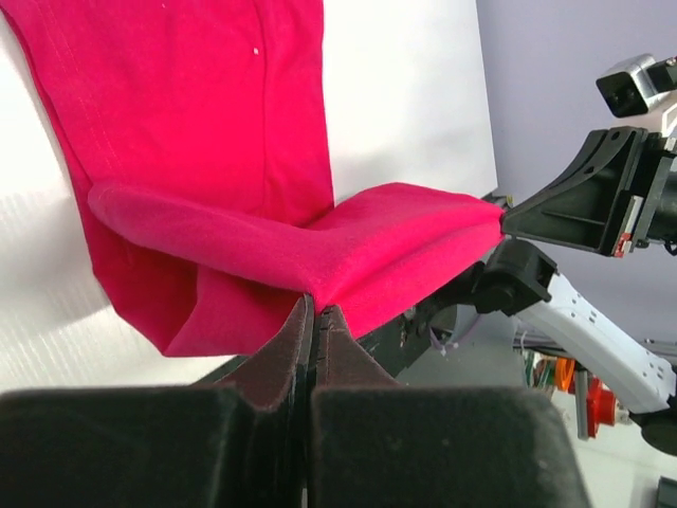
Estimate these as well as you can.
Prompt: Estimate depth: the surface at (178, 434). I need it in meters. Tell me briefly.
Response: The range from the camera to the surface at (178, 434) is 0.031 meters.

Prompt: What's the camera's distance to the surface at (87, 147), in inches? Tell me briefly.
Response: The range from the camera to the surface at (87, 147) is 10.1 inches.

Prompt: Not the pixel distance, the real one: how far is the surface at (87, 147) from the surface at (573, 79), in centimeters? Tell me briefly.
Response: The surface at (87, 147) and the surface at (573, 79) are 70.7 centimeters apart.

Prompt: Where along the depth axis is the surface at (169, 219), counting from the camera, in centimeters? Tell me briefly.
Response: The surface at (169, 219) appears at a camera distance of 21.3 centimeters.

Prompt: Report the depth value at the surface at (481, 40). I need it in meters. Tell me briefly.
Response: From where the picture was taken, the surface at (481, 40) is about 0.721 meters away.

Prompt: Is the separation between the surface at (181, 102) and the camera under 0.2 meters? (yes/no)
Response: No

